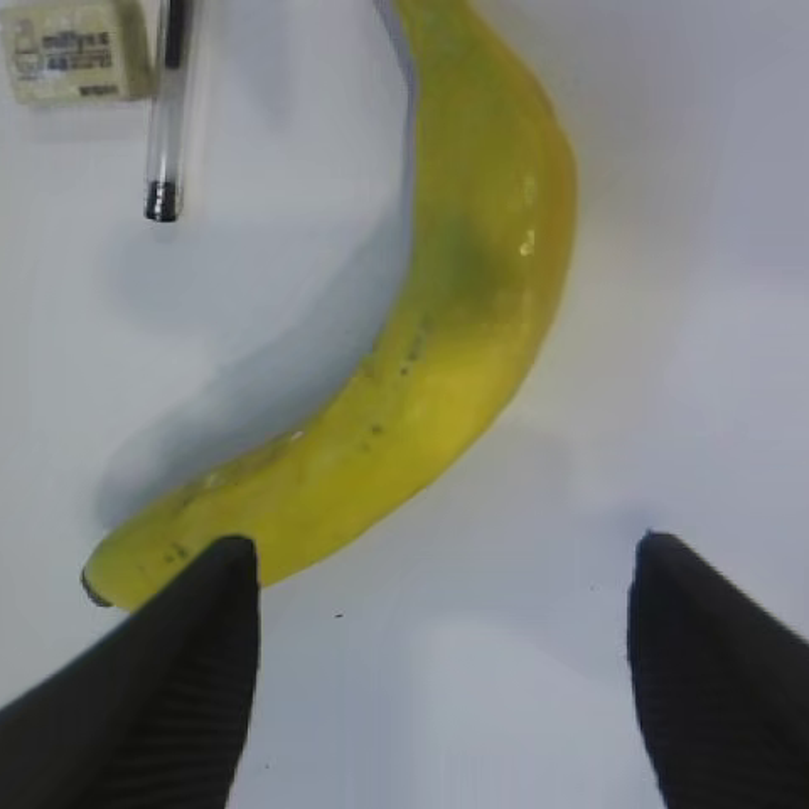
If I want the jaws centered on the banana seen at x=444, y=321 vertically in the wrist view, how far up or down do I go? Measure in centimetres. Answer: 2.3 centimeters up.
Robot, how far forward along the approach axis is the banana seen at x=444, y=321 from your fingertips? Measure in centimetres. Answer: Roughly 6.2 centimeters.
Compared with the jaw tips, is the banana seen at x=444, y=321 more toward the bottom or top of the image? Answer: Top.
